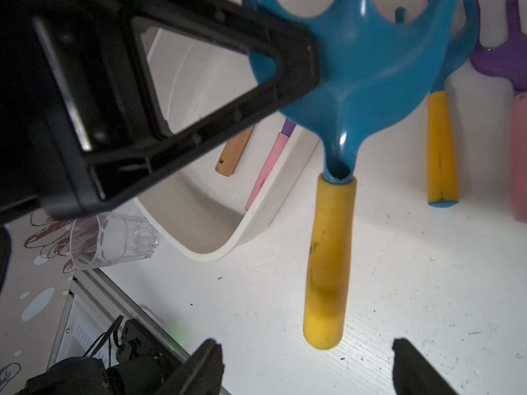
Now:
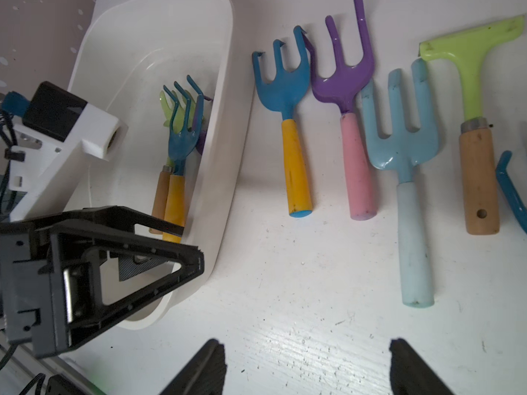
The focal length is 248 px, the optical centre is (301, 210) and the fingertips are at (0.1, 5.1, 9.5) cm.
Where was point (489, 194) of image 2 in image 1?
out of view
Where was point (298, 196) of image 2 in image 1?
[447, 184]
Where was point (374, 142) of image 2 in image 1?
out of view
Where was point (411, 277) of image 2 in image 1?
out of view
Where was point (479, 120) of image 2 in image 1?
out of view
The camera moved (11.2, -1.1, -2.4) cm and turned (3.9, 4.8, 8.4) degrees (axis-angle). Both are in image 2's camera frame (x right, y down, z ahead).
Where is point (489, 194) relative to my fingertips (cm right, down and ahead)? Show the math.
In image 1: out of view, so can't triangulate
Depth ≈ 19.8 cm
Right of the camera = (x − centre x) × depth ÷ focal length = (489 − 301) × 19.8 ÷ 248 = 15.0 cm
Down from the camera = (y − centre y) × depth ÷ focal length = (194 − 210) × 19.8 ÷ 248 = -1.3 cm
Offset = (right, down, depth) − fingertips = (15.0, -1.3, 19.8) − (0.1, 5.1, 9.5) = (14.9, -6.4, 10.3) cm
Would the fingertips close on that exact spot? no
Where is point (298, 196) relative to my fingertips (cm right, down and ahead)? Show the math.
In image 1: (447, 184)
Lens distortion: small
Corrected for the turn = (447, 184) rotated by (-3.9, -4.8, -8.4) degrees = (416, 183)
Parallax in x = 416 − 298 = 118 px
Pixels from centre = 416 − 301 = 115 px
Depth = (focal length × move right − pixels from centre × move ahead) ÷ parallax = (248 × 11.2 − 115 × (-2.4)) ÷ 118 = (2777.6 − (-276)) ÷ 118 = 3053.6 ÷ 118 = 25.9 cm
Right of the camera = (x − centre x) × depth ÷ focal length = (298 − 301) × 25.9 ÷ 248 = -0.3 cm
Down from the camera = (y − centre y) × depth ÷ focal length = (196 − 210) × 25.9 ÷ 248 = -1.5 cm
Offset = (right, down, depth) − fingertips = (-0.3, -1.5, 25.9) − (0.1, 5.1, 9.5) = (-0.4, -6.6, 16.4) cm
Would the fingertips close on that exact spot? no
